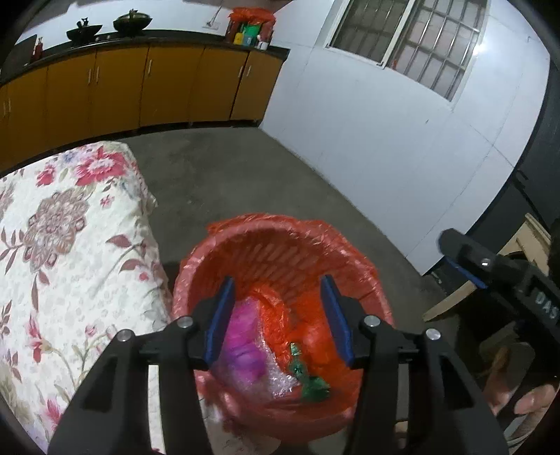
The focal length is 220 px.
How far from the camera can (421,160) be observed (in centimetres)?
102.5

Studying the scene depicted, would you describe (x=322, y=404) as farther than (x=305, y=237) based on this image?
No

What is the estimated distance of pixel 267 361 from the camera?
11.73 inches

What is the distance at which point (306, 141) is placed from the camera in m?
1.647

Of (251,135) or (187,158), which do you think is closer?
(187,158)

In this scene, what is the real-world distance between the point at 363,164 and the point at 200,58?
1412 millimetres

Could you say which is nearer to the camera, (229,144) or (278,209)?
(278,209)

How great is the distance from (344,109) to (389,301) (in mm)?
1268

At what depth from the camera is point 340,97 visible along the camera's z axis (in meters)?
1.288

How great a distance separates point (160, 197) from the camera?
0.951 meters

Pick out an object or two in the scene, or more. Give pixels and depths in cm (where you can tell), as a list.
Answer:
- floor (224, 175): 124.2 cm
- pink bag (243, 345): 30.0 cm
- flowered bed (63, 252)

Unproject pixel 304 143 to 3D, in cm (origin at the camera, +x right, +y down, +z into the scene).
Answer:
(21.3, -69.7, 166.0)

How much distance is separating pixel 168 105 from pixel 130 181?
1412mm

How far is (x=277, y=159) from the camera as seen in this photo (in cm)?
160.6

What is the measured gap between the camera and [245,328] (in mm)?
325

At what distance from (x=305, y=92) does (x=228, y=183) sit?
1.025 meters

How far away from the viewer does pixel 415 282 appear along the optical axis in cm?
111.1

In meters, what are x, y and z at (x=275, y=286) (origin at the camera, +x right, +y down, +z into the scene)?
(-0.005, 0.109, 0.396)
